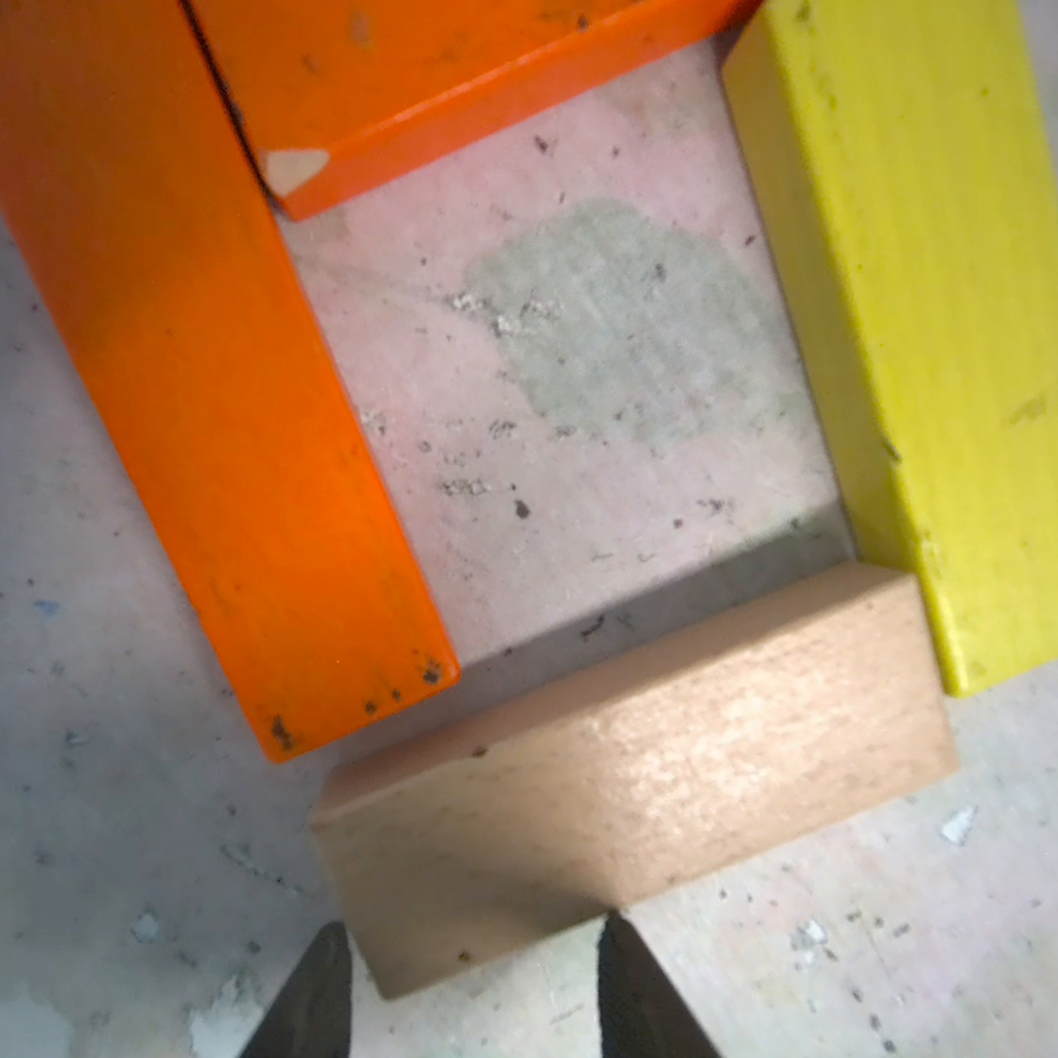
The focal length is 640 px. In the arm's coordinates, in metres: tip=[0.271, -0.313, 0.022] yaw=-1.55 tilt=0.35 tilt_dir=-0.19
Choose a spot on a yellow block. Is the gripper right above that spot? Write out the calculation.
Yellow block: at (882, 92)
Going straight down, the gripper lands at: (474, 932)
Error right in the picture ≈ 0.049 m
Error up in the picture ≈ 0.106 m
Picture right, in the arm's axes = (cos(yaw), sin(yaw)) = (cos(-1.55), sin(-1.55)) = (0.021, -1.000)
Picture up, in the arm's axes = (-sin(yaw), cos(yaw)) = (1.000, 0.021)
Move = error right × picture right + error up × picture up = 0.049 × (0.021, -1.000) + 0.106 × (1.000, 0.021) = (0.107, -0.047) m
New position = tip + move = (0.271, -0.313) + (0.107, -0.047) = (0.378, -0.360) m
Distance to move = √(0.107² + (-0.047)²) = 0.117 m
Lined up (within 0.02 m)? 0.117 ≥ 0.02, so no
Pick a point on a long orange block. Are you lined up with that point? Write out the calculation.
Long orange block: at (69, 68)
Going straight down, the gripper lands at: (474, 932)
Error right in the picture ≈ -0.046 m
Error up in the picture ≈ 0.105 m
Picture right, in the arm's axes = (cos(yaw), sin(yaw)) = (cos(-1.55), sin(-1.55)) = (0.021, -1.000)
Picture up, in the arm's axes = (-sin(yaw), cos(yaw)) = (1.000, 0.021)
Move = error right × picture right + error up × picture up = -0.046 × (0.021, -1.000) + 0.105 × (1.000, 0.021) = (0.104, 0.048) m
New position = tip + move = (0.271, -0.313) + (0.104, 0.048) = (0.375, -0.265) m
Distance to move = √(0.104² + 0.048²) = 0.115 m
Lined up (within 0.02 m)? 0.115 ≥ 0.02, so no
